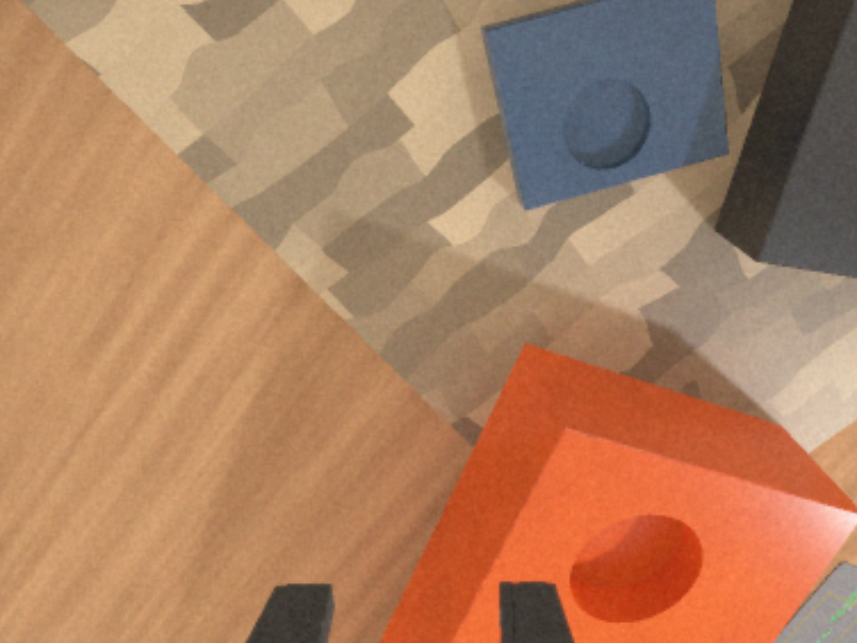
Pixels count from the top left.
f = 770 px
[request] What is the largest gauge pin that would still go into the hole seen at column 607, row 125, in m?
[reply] 0.027
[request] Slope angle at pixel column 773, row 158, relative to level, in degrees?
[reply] 90
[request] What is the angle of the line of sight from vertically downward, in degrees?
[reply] 26
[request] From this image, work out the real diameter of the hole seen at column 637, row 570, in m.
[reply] 0.043
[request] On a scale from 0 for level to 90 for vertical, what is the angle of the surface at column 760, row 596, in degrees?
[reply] 0
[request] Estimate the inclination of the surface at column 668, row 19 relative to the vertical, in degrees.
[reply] 90
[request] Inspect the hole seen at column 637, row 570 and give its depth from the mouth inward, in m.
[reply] 0.015
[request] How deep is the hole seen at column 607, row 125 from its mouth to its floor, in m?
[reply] 0.004
